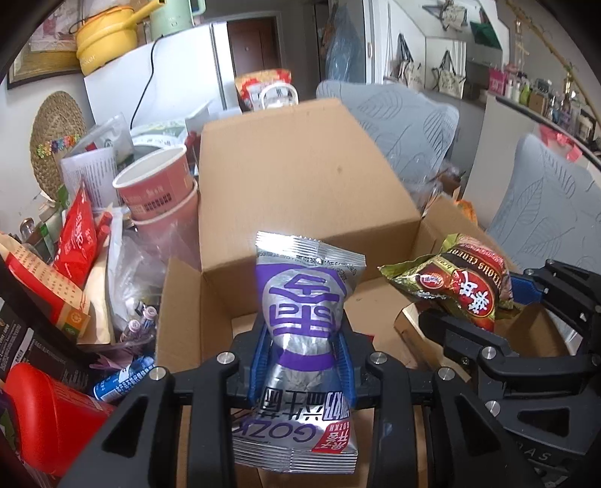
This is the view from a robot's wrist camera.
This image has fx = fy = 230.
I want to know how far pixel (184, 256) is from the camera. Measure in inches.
Around 8 in.
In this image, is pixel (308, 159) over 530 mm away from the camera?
No
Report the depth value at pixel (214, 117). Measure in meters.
It's about 0.37 m away.
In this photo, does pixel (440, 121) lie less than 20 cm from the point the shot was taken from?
No
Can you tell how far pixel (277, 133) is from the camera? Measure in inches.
Maybe 11 in.
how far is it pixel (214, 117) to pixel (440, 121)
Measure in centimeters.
approx 43 cm
